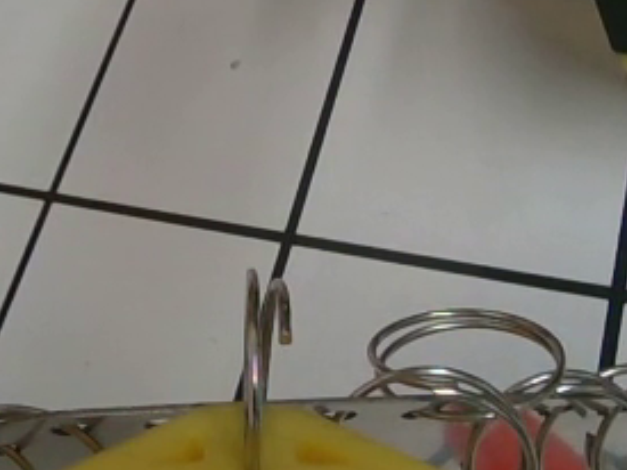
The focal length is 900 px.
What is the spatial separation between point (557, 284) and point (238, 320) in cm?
9.7

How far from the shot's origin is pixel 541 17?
11.58 inches

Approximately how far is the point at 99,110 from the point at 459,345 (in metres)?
0.166

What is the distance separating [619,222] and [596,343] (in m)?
0.035

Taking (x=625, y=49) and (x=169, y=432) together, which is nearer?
(x=169, y=432)

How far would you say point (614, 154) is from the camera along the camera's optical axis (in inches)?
10.62

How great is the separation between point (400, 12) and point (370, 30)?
12 mm

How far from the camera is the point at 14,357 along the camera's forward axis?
0.313m

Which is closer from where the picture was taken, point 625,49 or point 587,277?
point 625,49

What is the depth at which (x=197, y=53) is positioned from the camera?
337mm

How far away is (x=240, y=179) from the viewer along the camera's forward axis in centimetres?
30.9

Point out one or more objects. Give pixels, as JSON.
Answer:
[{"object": "keyring", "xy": [267, 311]}, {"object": "red-headed key", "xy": [507, 464]}]

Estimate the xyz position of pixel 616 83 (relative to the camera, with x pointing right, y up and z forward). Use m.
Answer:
(0.092, 0.046, 0.277)

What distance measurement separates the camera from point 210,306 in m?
0.294

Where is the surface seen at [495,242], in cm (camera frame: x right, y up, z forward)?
(5.3, -0.2, 27.2)

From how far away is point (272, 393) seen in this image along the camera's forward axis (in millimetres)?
277

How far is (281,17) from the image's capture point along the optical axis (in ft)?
1.084
